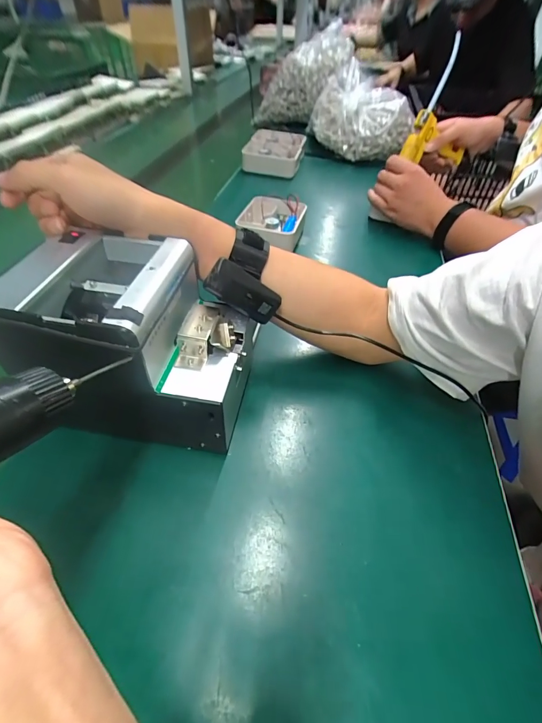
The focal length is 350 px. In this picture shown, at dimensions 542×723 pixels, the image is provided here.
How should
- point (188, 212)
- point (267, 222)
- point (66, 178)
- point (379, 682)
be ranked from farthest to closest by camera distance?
point (267, 222), point (188, 212), point (66, 178), point (379, 682)

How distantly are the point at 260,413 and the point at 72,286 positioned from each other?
206mm

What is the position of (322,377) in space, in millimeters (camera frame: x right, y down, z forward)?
(59, 18, 405)

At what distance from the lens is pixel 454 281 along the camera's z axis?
0.291 meters

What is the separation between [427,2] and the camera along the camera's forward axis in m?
2.012

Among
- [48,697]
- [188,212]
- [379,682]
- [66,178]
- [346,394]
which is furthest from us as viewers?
[346,394]

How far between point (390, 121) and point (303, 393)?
0.845 meters

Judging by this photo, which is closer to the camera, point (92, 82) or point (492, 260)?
point (492, 260)

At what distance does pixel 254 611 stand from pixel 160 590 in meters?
0.069

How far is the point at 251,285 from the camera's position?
0.318 meters

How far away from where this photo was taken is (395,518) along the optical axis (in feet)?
0.988

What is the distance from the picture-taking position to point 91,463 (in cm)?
32.4

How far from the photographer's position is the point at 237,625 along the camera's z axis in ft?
0.808

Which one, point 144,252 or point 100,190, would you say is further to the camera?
point 144,252

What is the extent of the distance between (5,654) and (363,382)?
35.6cm

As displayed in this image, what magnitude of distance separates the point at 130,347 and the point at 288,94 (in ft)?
3.944

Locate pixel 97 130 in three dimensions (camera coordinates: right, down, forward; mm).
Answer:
(-504, -672, 1031)

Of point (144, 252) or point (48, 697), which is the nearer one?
point (48, 697)

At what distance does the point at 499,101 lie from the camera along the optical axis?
1288 mm

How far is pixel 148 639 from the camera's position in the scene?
0.777 ft

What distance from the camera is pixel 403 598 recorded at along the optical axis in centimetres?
26.0

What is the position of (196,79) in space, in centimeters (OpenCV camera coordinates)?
(-30.7, -115.8, 145.9)

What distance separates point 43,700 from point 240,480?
227mm
